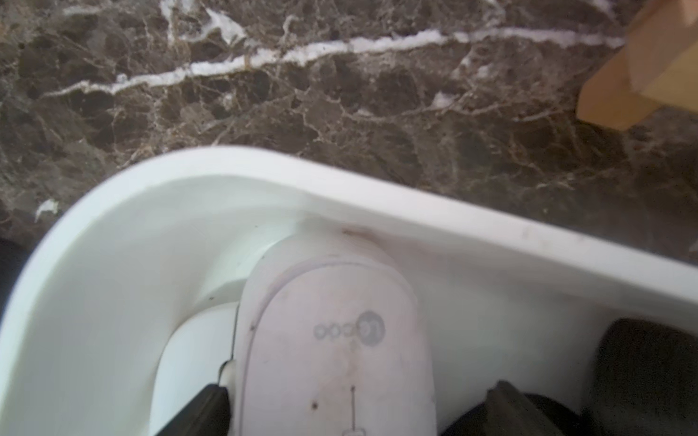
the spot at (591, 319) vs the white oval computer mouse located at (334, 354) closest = white oval computer mouse located at (334, 354)
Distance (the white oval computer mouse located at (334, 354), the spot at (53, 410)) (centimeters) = 6.9
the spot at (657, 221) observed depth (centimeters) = 12.0
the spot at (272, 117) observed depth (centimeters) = 13.5
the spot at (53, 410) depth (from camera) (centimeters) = 7.7
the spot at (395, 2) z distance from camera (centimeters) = 13.3
